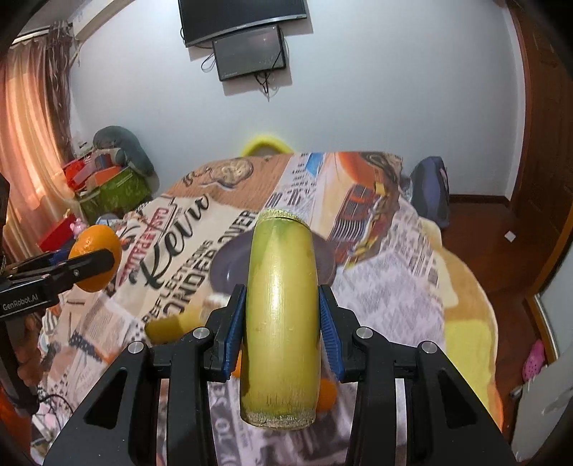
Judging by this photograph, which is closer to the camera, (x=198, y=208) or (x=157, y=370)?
(x=157, y=370)

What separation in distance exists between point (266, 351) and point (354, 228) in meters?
0.349

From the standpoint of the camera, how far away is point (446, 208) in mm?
1076

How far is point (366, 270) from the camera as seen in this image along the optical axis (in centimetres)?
30.8

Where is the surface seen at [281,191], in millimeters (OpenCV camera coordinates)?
(4, -114, 538)

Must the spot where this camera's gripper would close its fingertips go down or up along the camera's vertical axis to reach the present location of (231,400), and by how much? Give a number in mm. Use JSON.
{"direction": "down", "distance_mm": 138}

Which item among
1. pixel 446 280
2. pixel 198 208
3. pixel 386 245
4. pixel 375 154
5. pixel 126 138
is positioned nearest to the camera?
pixel 446 280

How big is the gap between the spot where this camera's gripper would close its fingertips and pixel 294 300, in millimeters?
35

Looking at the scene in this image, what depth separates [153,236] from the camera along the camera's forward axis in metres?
0.454

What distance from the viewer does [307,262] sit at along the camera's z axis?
110mm

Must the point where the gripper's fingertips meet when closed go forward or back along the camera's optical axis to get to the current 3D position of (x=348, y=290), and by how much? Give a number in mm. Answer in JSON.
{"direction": "forward", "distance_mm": 158}

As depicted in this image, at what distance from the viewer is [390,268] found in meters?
0.298

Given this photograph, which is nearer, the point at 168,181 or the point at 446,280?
the point at 446,280

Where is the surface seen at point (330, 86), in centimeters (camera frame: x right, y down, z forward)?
(29.0, -86.5, 102.9)

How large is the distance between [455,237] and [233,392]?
147.8 centimetres

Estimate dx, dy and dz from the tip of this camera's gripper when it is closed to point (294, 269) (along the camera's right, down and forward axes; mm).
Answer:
(6, -21, -25)

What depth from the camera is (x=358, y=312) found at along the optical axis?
0.257 m

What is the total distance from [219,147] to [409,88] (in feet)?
4.195

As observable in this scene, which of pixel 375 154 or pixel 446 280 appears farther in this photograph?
pixel 375 154

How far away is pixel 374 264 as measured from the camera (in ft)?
1.027

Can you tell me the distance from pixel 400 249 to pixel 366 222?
95mm

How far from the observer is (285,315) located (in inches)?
3.58

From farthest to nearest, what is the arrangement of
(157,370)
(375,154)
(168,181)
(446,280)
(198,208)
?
1. (168,181)
2. (375,154)
3. (198,208)
4. (446,280)
5. (157,370)

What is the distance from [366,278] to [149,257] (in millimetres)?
393

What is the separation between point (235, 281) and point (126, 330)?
8.03 inches

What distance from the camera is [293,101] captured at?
44.09 inches

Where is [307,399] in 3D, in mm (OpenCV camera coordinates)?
(12, 68, 75)
